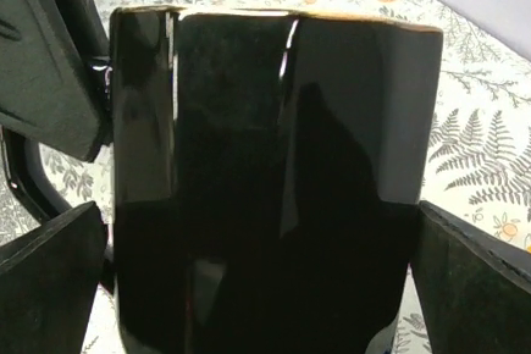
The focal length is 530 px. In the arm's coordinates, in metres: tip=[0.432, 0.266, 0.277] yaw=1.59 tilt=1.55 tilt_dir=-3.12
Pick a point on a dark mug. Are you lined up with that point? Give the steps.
Dark mug: pixel (275, 101)
Spot straight below the gripper: (253, 212)
Offset right in the image ≈ 0.015 m
Offset up in the image ≈ -0.010 m (measured in the arm's xy plane; from this camera angle, the point appears above the landing spot)
Image right, in the arm's axes = (cos(yaw), sin(yaw)) = (cos(1.59), sin(1.59)) = (-0.019, 1.000)
Image up, in the arm's axes = (-sin(yaw), cos(yaw)) = (-1.000, -0.019)
Move = offset right × image right + offset up × image up = 0.015 × (-0.019, 1.000) + (-0.010) × (-1.000, -0.019) = (0.010, 0.015) m
Goal = tip + move = (0.432, 0.266) + (0.010, 0.015) = (0.442, 0.281) m
Distance to move = √(0.010² + 0.015²) = 0.018 m
Lined up (within 0.02 m)? 0.018 < 0.02, so yes
